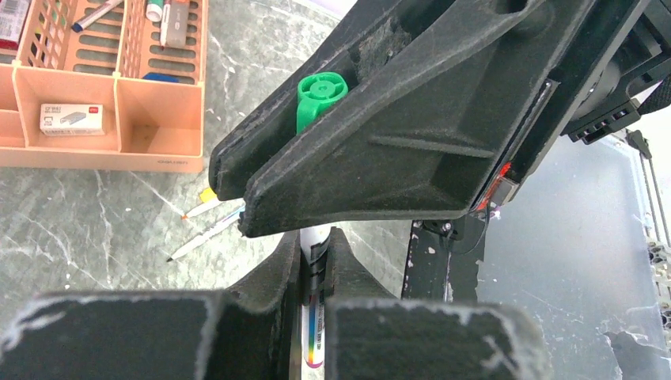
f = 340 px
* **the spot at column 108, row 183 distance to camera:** 38.4 cm
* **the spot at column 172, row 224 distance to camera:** 39.0 cm
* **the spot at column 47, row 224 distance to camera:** 35.0 cm
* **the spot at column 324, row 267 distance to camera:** 11.5 cm
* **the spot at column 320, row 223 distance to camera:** 8.9 cm
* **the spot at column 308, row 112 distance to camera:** 8.1 cm
